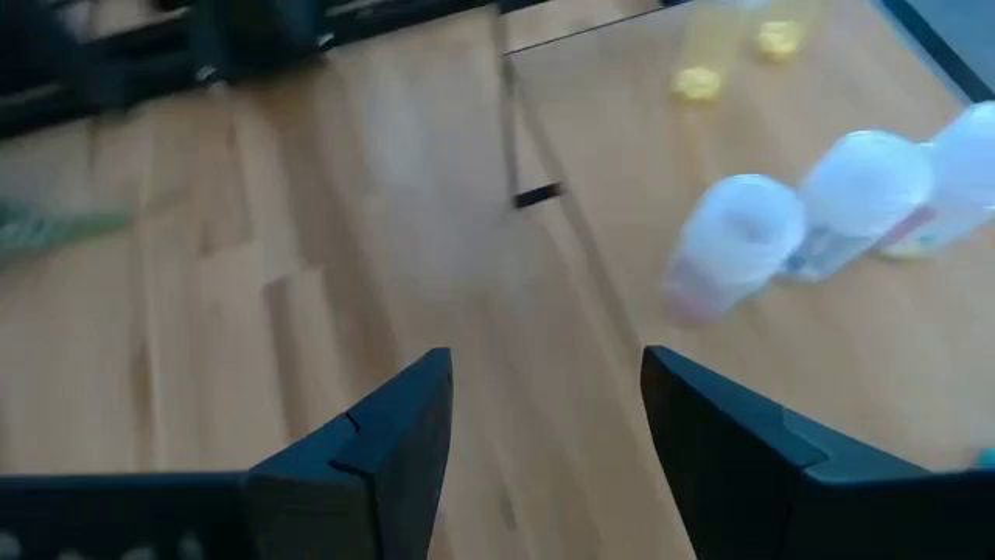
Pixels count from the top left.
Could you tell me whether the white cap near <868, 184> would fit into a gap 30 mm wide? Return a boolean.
false
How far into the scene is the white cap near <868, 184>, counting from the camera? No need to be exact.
around 162 mm
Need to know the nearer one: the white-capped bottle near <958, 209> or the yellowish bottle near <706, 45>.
the white-capped bottle
